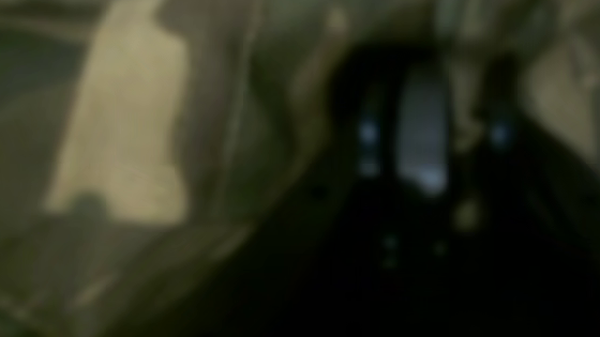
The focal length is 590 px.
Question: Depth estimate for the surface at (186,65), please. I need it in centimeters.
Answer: approx. 11.2cm

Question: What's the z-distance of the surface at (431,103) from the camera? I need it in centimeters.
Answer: approx. 10.0cm

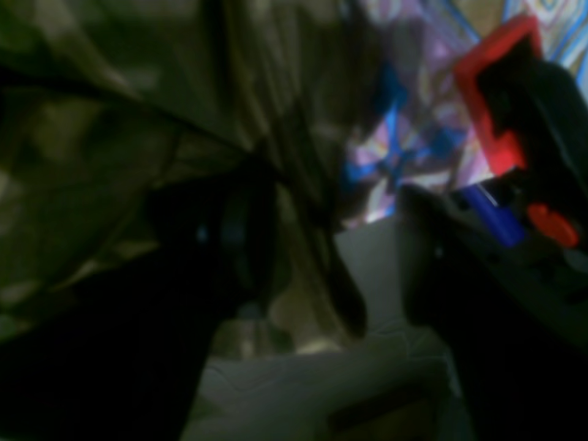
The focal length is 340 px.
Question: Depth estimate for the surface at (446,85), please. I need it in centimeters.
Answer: approx. 11.0cm

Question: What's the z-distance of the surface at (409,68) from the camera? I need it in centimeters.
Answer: approx. 10.8cm

